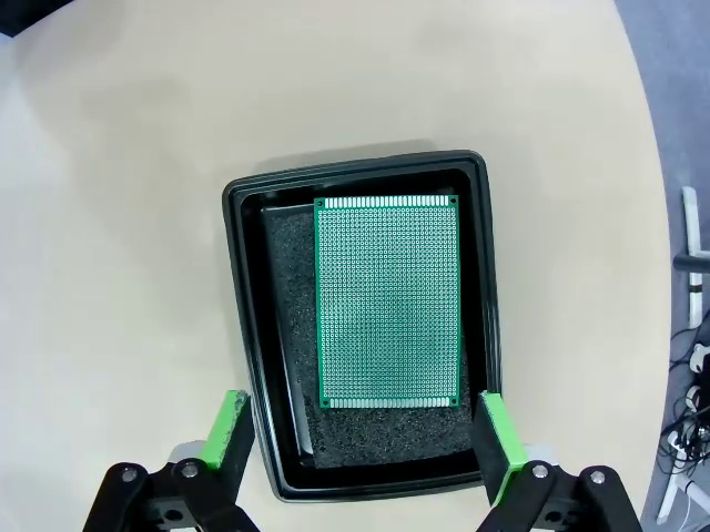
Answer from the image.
the shallow black tray at column 246, row 333 z-depth (meters)	0.211
the circuit board at column 385, row 302 depth (meters)	0.221
Distance (the point at column 145, row 68, the circuit board at column 385, row 302) (meters)	0.232
depth reading for the point at column 220, row 75 (meters)	0.228
